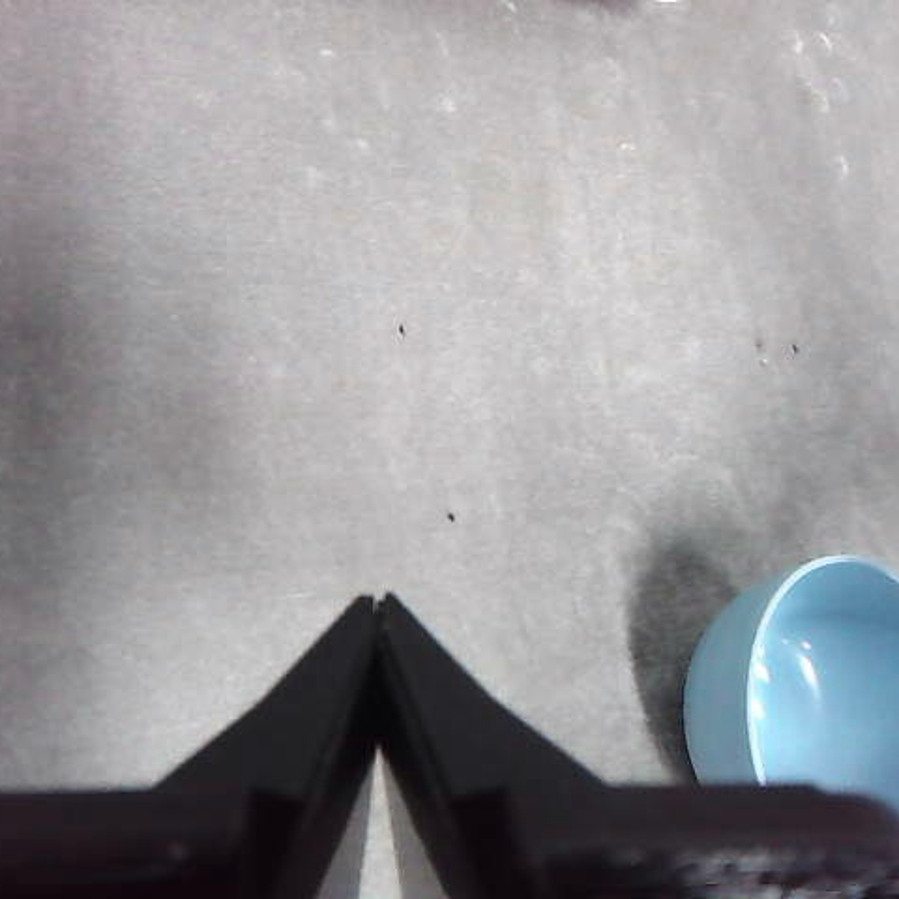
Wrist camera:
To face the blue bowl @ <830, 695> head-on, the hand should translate 185 mm to the right and 146 mm down.
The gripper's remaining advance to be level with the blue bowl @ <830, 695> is 188 mm.
